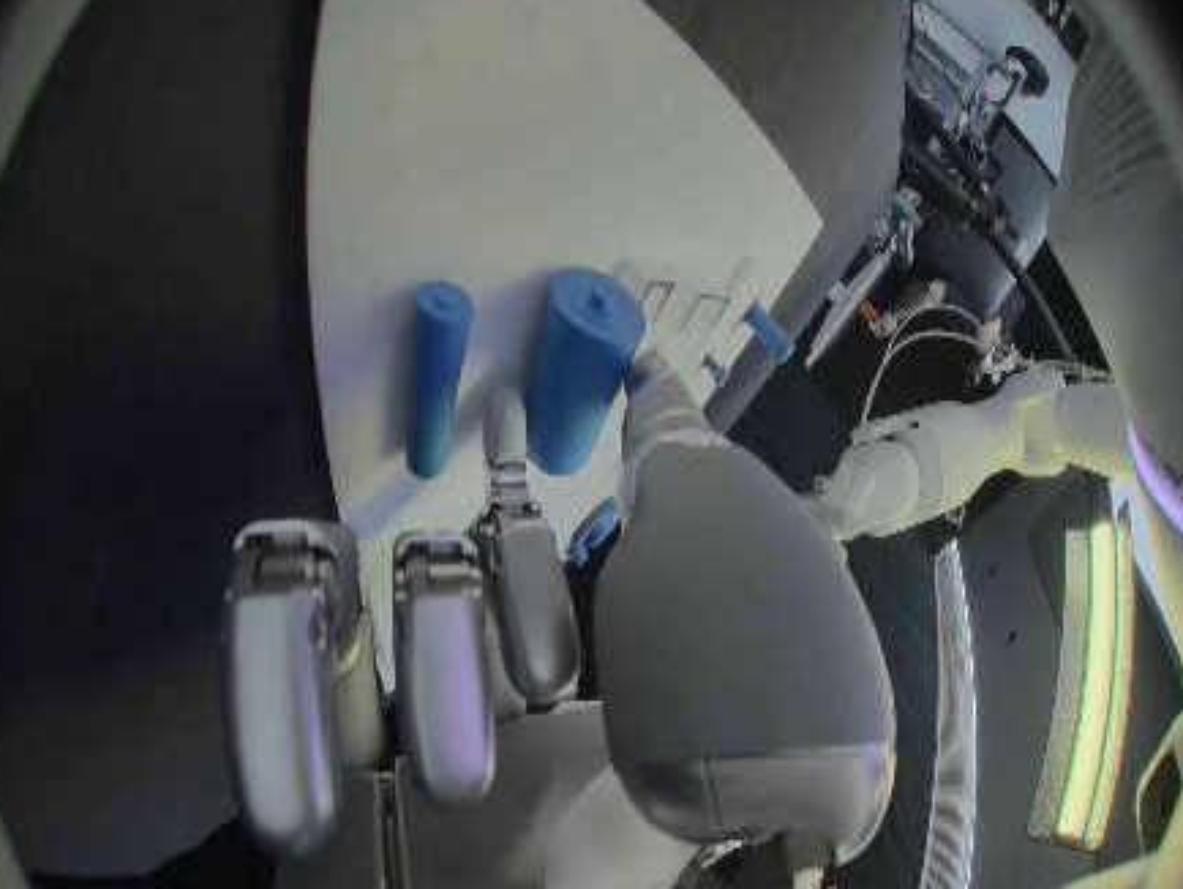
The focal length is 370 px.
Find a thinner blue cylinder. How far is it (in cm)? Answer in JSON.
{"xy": [434, 372], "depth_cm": 8.7}
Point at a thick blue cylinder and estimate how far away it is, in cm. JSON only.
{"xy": [590, 366], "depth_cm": 11.5}
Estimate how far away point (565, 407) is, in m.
0.128
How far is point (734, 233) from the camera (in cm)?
17.4
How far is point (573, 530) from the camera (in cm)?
36.6
